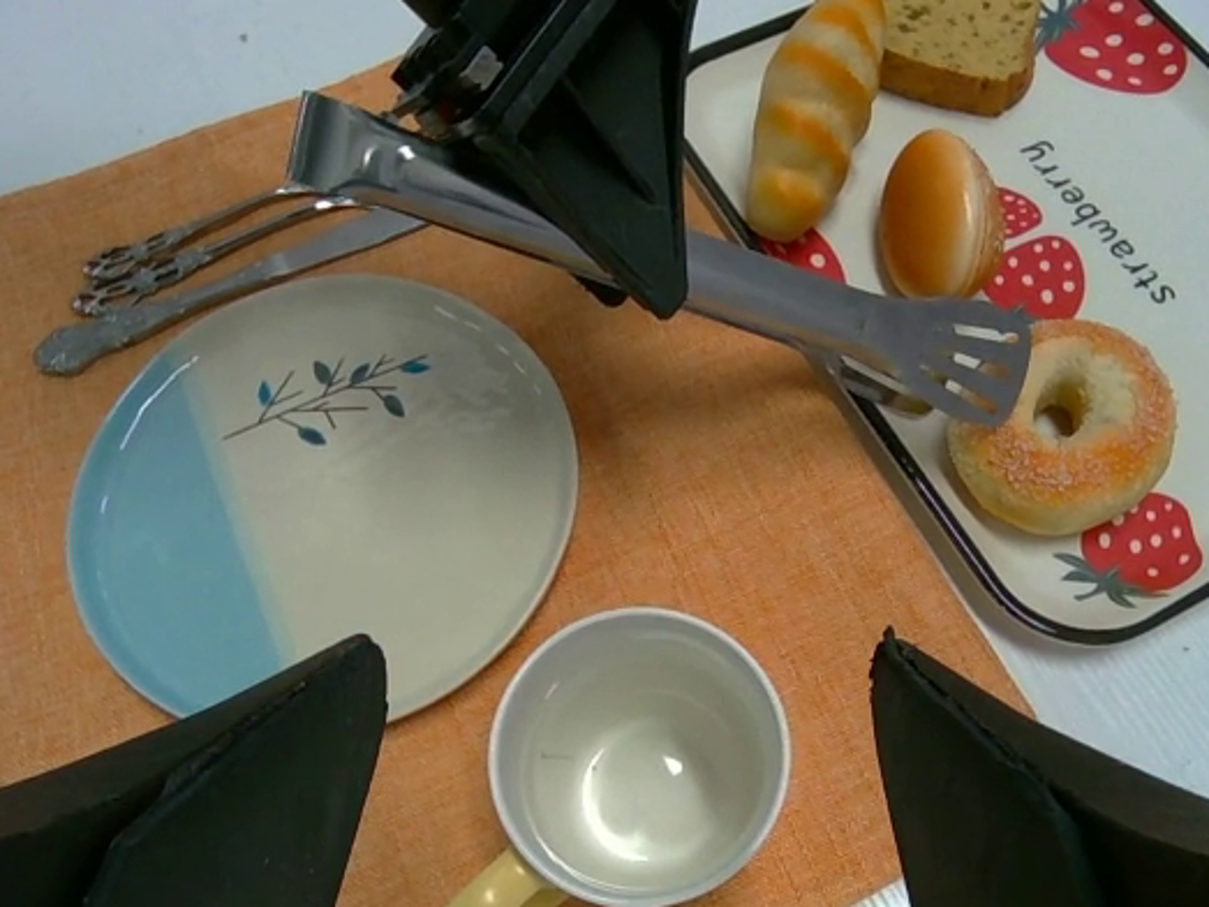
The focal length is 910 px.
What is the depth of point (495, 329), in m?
0.399
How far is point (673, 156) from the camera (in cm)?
26.6
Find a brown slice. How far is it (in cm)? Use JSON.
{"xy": [955, 38], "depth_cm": 44.5}
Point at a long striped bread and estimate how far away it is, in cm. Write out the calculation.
Location: (812, 96)
Endpoints: (758, 98), (868, 125)
Apparent size = √((868 - 758)² + (125 - 98)²) = 113 px
True size ≈ 5.3 cm
Depth = focal length × true size / apparent size = 910 × 5.3 / 113 = 42.7 cm
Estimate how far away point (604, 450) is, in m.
0.386
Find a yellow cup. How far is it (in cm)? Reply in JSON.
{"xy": [641, 755], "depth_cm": 33.3}
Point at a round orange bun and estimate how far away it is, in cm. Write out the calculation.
Location: (944, 209)
Endpoints: (879, 214), (1002, 214)
Apparent size = 1002 - 879 = 123 px
True size ≈ 5.6 cm
Depth = focal length × true size / apparent size = 910 × 5.6 / 123 = 41.4 cm
